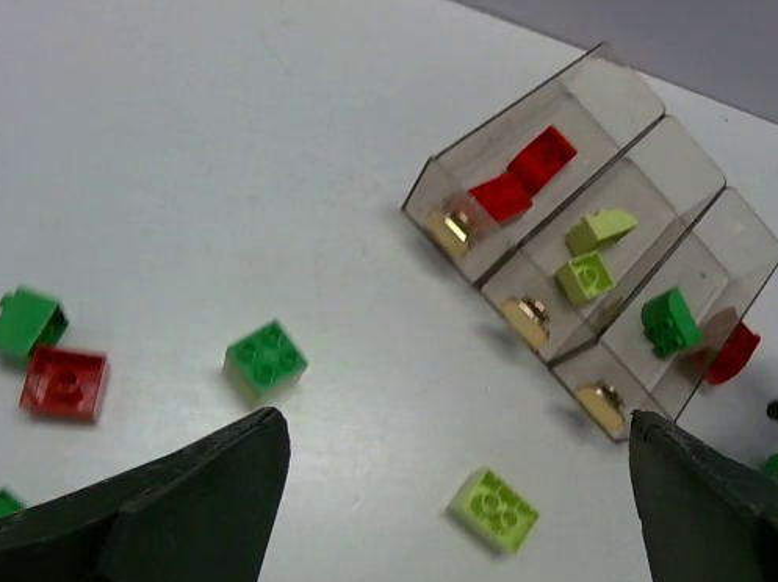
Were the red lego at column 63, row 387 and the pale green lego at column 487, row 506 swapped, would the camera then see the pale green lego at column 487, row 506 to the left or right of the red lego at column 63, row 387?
Left

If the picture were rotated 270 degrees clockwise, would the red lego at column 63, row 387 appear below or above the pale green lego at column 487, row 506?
Below

